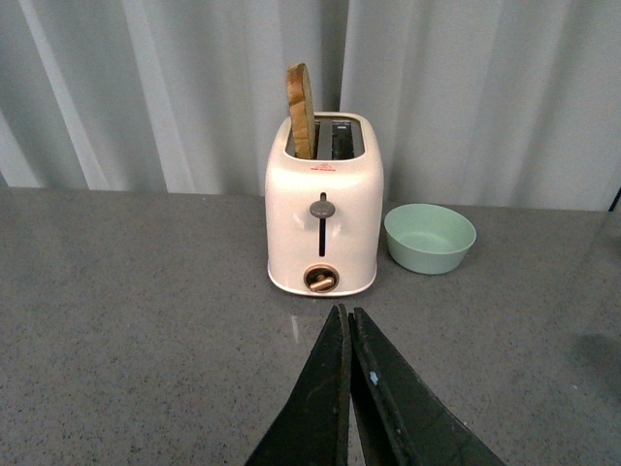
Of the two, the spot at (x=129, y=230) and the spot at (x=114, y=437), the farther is the spot at (x=129, y=230).
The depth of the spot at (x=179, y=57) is 55.9 cm.
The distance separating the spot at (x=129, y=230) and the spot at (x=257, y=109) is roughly 27.6 cm.
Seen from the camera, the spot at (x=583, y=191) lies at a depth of 64.0 cm.
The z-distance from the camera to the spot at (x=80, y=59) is 57.8 cm.
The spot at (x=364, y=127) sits 51.2 cm from the camera.
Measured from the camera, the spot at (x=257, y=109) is 59.6 cm away.
